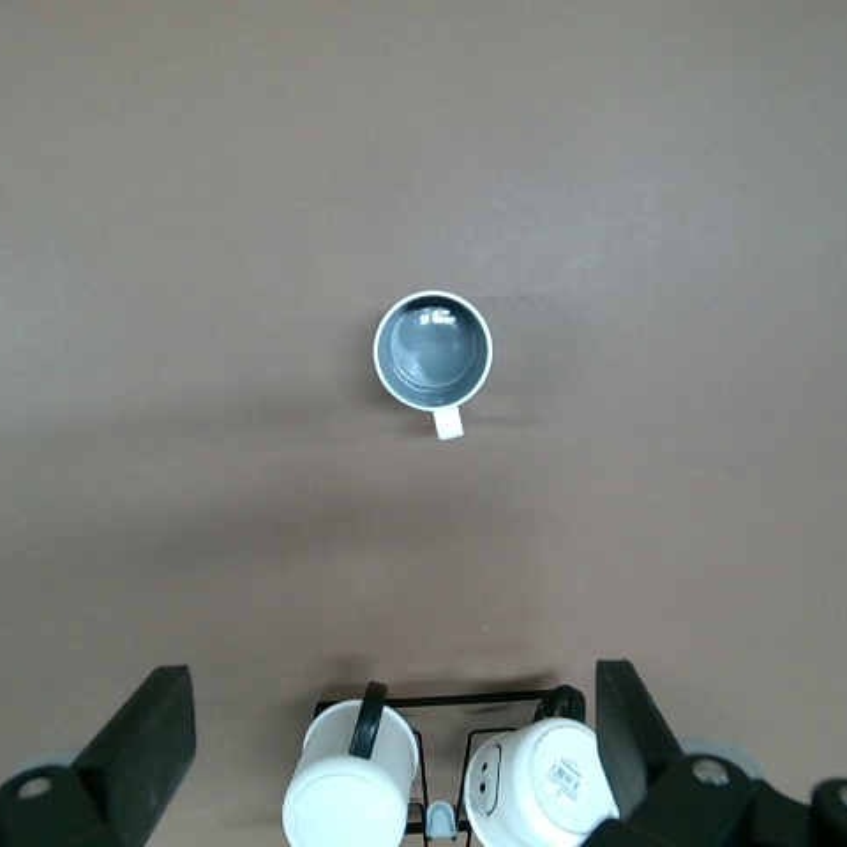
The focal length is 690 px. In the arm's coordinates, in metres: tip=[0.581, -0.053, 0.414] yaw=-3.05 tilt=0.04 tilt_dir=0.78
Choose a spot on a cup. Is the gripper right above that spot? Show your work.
Cup: at (433, 352)
Going straight down, the gripper lands at: (436, 431)
Gap right in the picture ≈ -0.002 m
Gap up in the picture ≈ 0.064 m
Picture right, in the arm's axes = (cos(yaw), sin(yaw)) = (cos(-3.05), sin(-3.05)) = (-0.996, -0.091)
Picture up, in the arm's axes = (-sin(yaw), cos(yaw)) = (0.091, -0.996)
Move = gap right · picture right + gap up · picture up = -0.002 · (-0.996, -0.091) + 0.064 · (0.091, -0.996) = (0.008, -0.064) m
New position = tip + move = (0.581, -0.053) + (0.008, -0.064) = (0.589, -0.117) m
Length of the move = √(0.008² + (-0.064)²) = 0.064 m
Lined up (within 0.02 m)? 0.064 ≥ 0.02, so no
